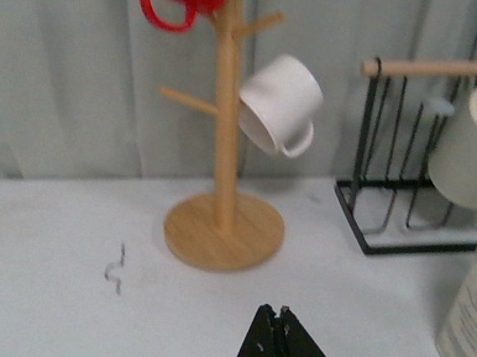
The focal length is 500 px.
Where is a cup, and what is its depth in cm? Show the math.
Location: (282, 96)
Edge pixels: (251, 140), (313, 78)
Span in pixels = √((313 − 251)² + (140 − 78)²) = 88 px
Actual span ≈ 8.0 cm
Distance from the camera = focal length × actual span / span in pixels = 500 × 8.0 / 88 = 45.5 cm
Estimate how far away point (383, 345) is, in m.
0.399
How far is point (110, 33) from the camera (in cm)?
47.9
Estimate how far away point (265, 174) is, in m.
0.601
